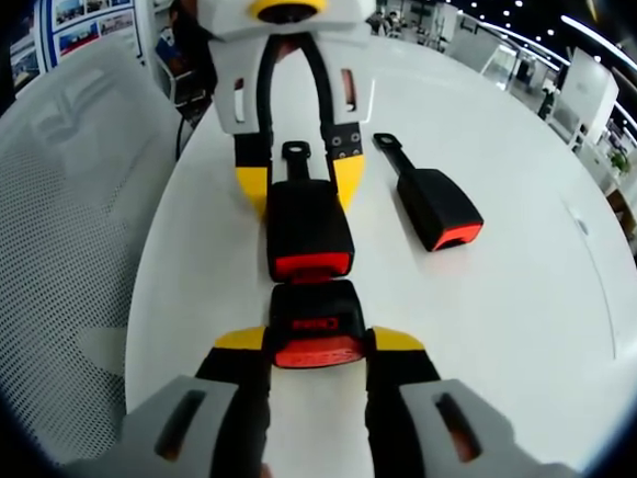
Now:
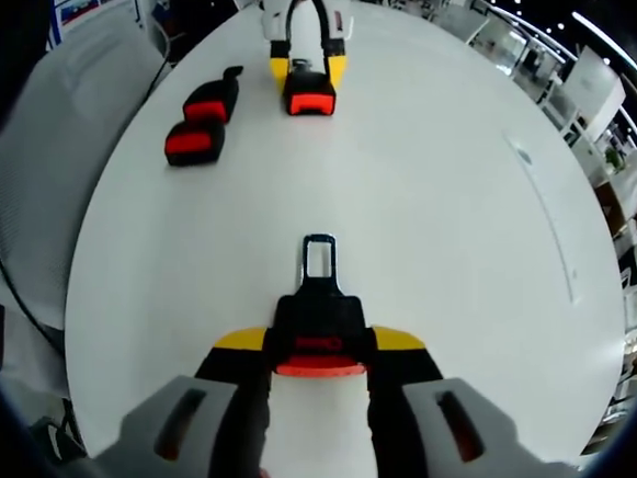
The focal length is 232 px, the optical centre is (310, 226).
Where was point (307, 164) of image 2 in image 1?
[459, 340]
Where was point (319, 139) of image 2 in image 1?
[460, 292]
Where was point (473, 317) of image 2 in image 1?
out of view
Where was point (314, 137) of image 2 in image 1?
[454, 289]
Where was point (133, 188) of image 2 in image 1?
hidden
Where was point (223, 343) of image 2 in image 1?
on the gripper
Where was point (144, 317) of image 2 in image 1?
out of view
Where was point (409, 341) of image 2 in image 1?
on the gripper
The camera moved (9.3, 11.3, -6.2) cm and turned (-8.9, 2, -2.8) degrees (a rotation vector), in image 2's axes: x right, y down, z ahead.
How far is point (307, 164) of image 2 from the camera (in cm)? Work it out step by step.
Same point in image 1: (459, 340)
Lens distortion: too large to triangulate
Estimated depth ≈ 19.2 cm
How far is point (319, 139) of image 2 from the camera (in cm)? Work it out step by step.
Same point in image 1: (460, 292)
Lens distortion: too large to triangulate
Estimated depth ≈ 20.9 cm
